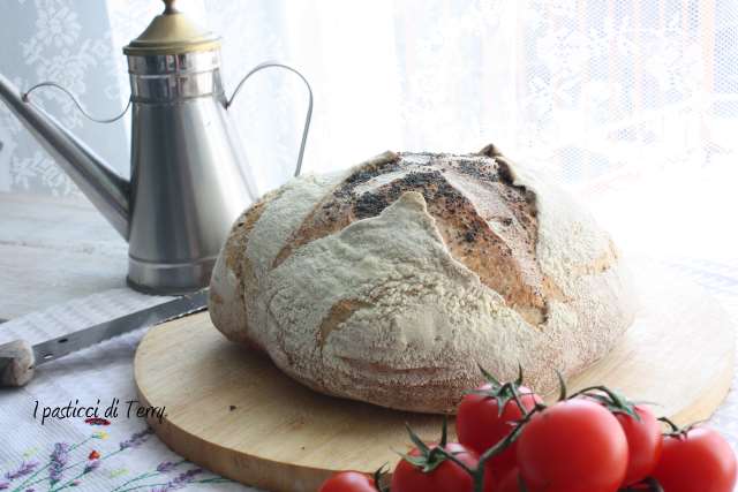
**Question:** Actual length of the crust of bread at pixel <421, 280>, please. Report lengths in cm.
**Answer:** close to 24 centimeters

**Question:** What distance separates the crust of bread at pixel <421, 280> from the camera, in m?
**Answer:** Close to 0.77 meters.

